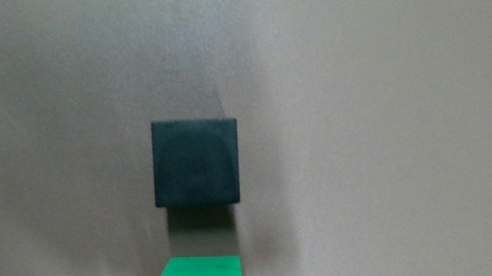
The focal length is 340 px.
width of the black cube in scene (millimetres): 34
